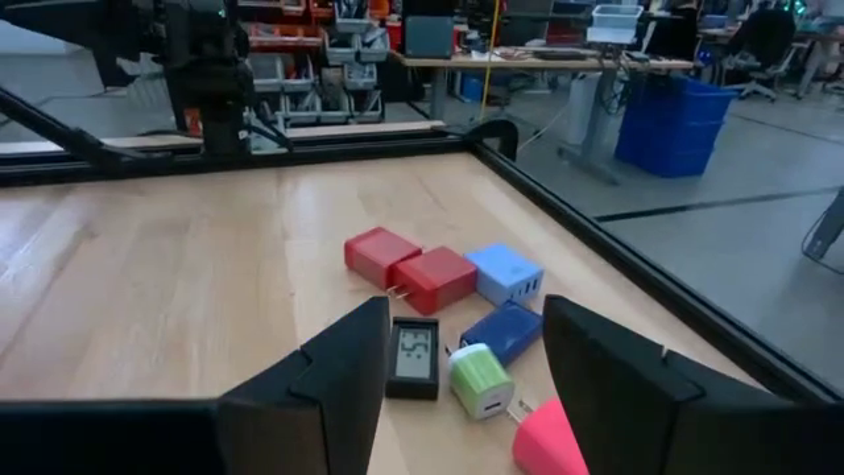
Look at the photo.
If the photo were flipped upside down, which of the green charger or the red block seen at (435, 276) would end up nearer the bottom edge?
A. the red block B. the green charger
A
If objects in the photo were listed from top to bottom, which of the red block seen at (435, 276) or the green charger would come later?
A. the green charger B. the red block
A
